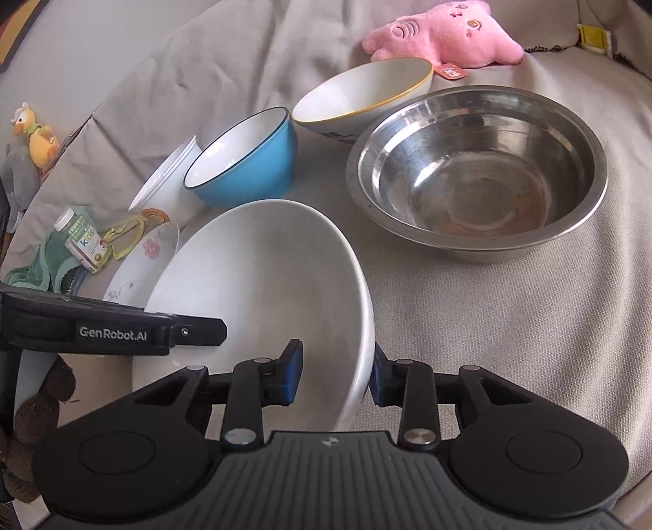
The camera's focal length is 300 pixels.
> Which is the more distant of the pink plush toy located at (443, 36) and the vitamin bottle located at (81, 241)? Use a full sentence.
Between the vitamin bottle located at (81, 241) and the pink plush toy located at (443, 36), the one that lies farther from the camera is the vitamin bottle.
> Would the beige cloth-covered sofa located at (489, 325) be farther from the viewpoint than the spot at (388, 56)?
no
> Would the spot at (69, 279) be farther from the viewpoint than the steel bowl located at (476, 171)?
yes
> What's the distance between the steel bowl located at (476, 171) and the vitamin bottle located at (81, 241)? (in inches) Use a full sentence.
The distance separating the steel bowl located at (476, 171) and the vitamin bottle located at (81, 241) is roughly 28.4 in.
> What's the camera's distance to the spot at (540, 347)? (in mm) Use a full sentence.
The distance between the lens and the spot at (540, 347) is 136 mm.
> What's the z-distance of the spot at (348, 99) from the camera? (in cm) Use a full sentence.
The depth of the spot at (348, 99) is 31.8 cm.
